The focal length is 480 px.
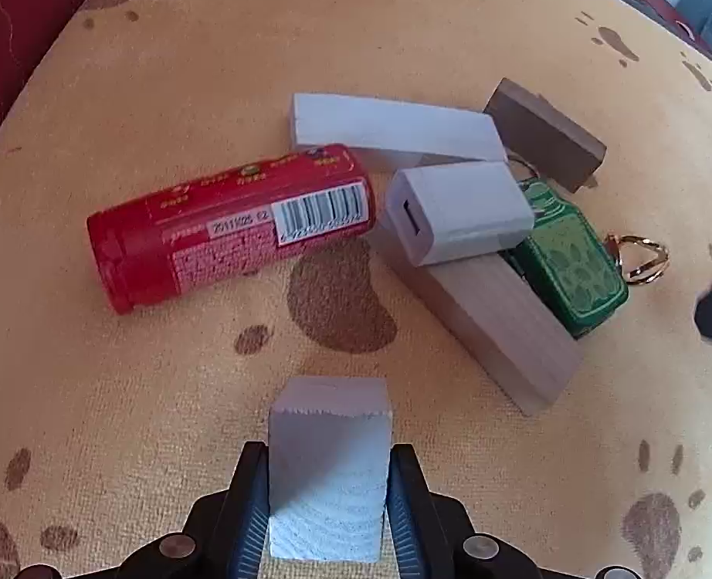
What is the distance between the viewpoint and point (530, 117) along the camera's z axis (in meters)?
0.197

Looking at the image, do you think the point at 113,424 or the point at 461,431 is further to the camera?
the point at 461,431

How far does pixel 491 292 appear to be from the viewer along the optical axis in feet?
0.529

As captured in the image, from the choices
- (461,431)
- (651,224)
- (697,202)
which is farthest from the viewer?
(697,202)

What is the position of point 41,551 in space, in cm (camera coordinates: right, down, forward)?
(-9.5, 7.8, 10.4)

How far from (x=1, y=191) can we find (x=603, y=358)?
0.844 feet

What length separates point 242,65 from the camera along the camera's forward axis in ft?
0.663

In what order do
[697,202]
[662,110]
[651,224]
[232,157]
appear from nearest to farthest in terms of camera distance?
[232,157] → [651,224] → [697,202] → [662,110]

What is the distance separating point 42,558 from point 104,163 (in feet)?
0.476

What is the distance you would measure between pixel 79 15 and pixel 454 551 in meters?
0.295

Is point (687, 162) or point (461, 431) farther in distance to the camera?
point (687, 162)

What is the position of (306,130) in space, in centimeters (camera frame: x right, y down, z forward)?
(-1.8, -6.0, 17.3)

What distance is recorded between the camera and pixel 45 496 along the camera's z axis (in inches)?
4.42

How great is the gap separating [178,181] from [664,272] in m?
0.236

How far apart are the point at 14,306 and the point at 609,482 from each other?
9.15 inches

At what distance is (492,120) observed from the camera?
201mm

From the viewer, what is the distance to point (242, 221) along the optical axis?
0.451ft

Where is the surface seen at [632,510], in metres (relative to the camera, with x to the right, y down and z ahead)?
(0.116, 0.087, 0.156)

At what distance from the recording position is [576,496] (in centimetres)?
15.3

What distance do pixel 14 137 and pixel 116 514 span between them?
0.530ft

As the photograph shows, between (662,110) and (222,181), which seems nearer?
(222,181)

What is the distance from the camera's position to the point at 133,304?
13.1 centimetres

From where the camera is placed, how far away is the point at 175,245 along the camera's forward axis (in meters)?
0.129
